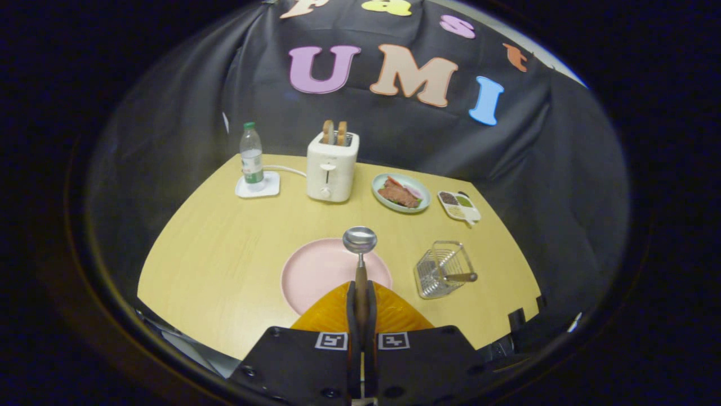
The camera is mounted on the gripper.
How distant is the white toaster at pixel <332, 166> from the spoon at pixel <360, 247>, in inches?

10.5 in

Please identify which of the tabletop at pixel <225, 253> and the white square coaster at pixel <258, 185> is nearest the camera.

The tabletop

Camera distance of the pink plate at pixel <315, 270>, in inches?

12.8 in

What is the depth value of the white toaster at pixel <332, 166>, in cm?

41.3 cm

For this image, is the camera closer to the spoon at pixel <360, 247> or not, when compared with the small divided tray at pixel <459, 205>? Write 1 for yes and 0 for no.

1

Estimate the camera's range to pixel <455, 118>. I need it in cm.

68.2 cm

